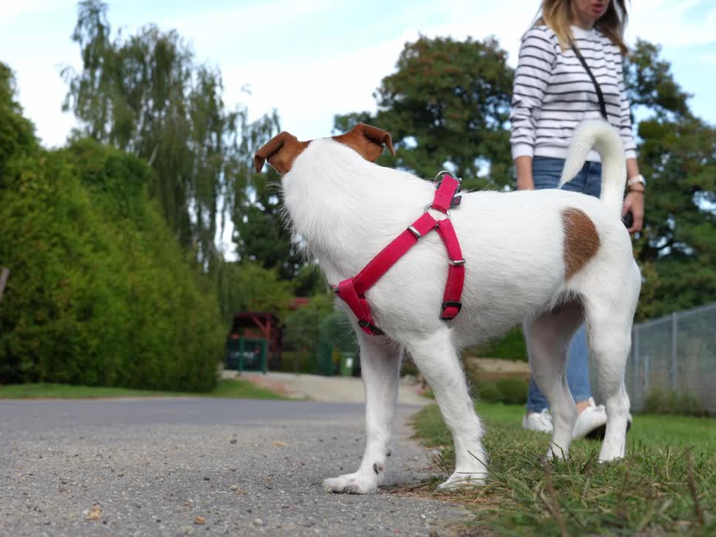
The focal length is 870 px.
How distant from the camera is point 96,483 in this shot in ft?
12.2

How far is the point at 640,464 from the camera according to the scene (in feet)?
10.7

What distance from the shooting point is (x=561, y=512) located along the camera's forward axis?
7.79 ft

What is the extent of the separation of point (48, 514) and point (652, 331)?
16214mm

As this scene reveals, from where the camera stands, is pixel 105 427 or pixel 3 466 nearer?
pixel 3 466

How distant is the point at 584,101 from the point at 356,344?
8.55 feet

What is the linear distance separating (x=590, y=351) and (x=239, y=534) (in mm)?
1922

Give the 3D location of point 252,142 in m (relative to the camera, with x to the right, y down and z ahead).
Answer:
(-3.40, -4.05, 27.96)

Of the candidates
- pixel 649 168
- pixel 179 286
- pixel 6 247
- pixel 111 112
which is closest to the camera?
pixel 6 247

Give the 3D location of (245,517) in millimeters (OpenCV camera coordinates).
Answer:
(-371, 823, 2869)

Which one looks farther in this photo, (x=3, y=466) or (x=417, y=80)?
(x=417, y=80)

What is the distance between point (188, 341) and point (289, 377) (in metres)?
10.6

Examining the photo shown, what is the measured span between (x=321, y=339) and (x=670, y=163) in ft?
57.4

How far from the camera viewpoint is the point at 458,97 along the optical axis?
98.0 feet

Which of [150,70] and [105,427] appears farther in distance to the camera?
[150,70]

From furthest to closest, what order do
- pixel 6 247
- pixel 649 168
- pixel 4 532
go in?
1. pixel 649 168
2. pixel 6 247
3. pixel 4 532

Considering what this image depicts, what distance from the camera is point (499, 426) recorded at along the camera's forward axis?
6836 mm

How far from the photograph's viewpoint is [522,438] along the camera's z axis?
202 inches

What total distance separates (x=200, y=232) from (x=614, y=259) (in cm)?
2368

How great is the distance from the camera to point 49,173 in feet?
60.3

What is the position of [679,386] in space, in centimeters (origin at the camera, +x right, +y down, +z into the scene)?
(538, 198, 1446)

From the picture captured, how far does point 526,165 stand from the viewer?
5.31 meters

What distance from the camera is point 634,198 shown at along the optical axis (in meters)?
5.44
